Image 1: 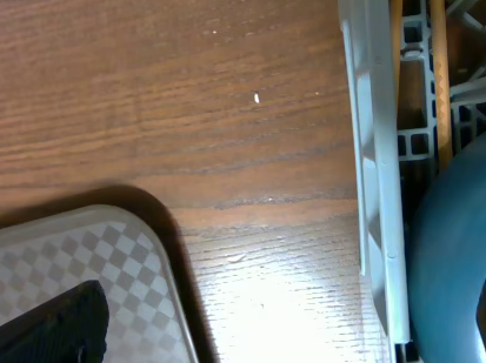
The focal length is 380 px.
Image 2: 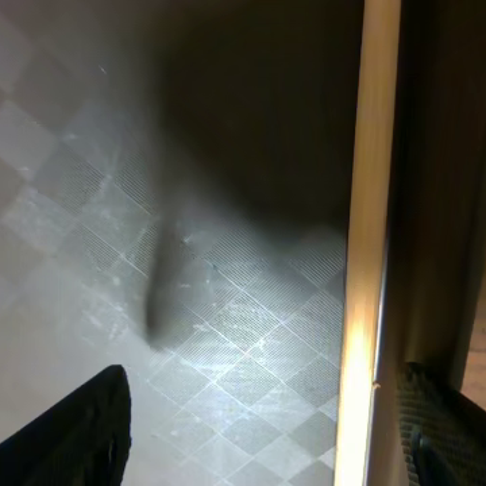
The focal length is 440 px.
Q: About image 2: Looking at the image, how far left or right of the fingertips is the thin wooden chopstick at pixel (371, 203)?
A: right: 2.5 cm
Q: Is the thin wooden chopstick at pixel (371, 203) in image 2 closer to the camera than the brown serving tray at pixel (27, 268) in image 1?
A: yes
